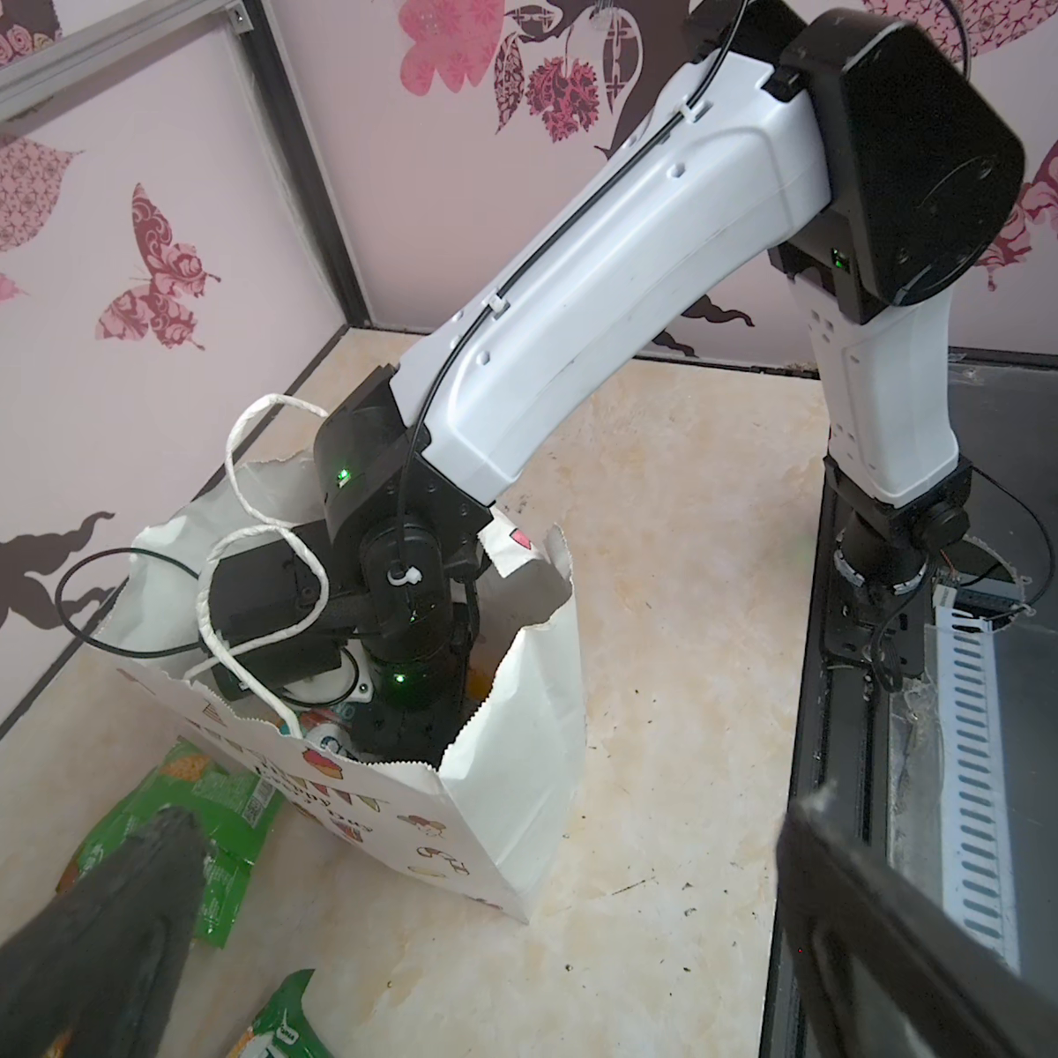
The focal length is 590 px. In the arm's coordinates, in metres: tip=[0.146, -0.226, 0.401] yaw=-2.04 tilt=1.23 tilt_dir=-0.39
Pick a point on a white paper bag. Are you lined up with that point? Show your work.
White paper bag: at (464, 824)
Spot straight below the gripper: (609, 1033)
Offset right in the picture ≈ -0.043 m
Offset up in the picture ≈ 0.054 m
Picture right, in the arm's axes = (cos(yaw), sin(yaw)) = (cos(-2.04), sin(-2.04)) = (-0.452, -0.892)
Picture up, in the arm's axes = (-sin(yaw), cos(yaw)) = (0.892, -0.452)
Move = offset right × picture right + offset up × picture up = -0.043 × (-0.452, -0.892) + 0.054 × (0.892, -0.452) = (0.068, 0.014) m
Goal = tip + move = (0.146, -0.226) + (0.068, 0.014) = (0.214, -0.212) m
Length of the move = √(0.068² + 0.014²) = 0.069 m
Lined up (within 0.02 m)? 0.069 ≥ 0.02, so no
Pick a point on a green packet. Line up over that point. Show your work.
Green packet: at (234, 802)
Spot straight below the gripper: (609, 1033)
Offset right in the picture ≈ -0.269 m
Offset up in the picture ≈ 0.133 m
Picture right, in the arm's axes = (cos(yaw), sin(yaw)) = (cos(-2.04), sin(-2.04)) = (-0.452, -0.892)
Picture up, in the arm's axes = (-sin(yaw), cos(yaw)) = (0.892, -0.452)
Move = offset right × picture right + offset up × picture up = -0.269 × (-0.452, -0.892) + 0.133 × (0.892, -0.452) = (0.240, 0.180) m
Goal = tip + move = (0.146, -0.226) + (0.240, 0.180) = (0.386, -0.046) m
Length of the move = √(0.240² + 0.180²) = 0.300 m
Lined up before the move (within 0.02 m)? 0.300 ≥ 0.02, so no
